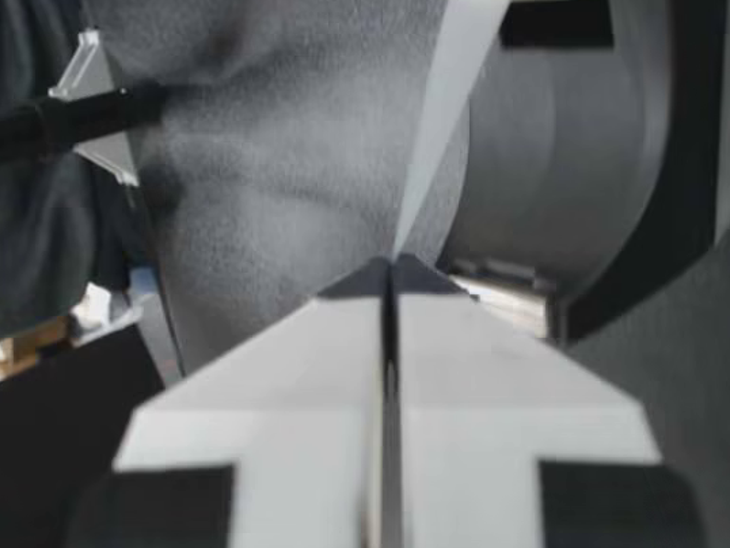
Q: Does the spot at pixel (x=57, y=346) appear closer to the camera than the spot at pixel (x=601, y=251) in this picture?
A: No.
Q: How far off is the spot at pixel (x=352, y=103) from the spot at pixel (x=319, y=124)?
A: 0.02 m.
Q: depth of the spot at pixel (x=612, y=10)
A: 0.16 m.
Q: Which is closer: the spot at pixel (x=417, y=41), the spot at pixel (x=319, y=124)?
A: The spot at pixel (x=417, y=41).
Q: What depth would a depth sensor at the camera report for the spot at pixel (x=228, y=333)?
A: 0.40 m.
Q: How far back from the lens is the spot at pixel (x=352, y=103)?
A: 0.28 m.
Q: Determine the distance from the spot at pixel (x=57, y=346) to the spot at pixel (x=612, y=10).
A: 2.06 m.
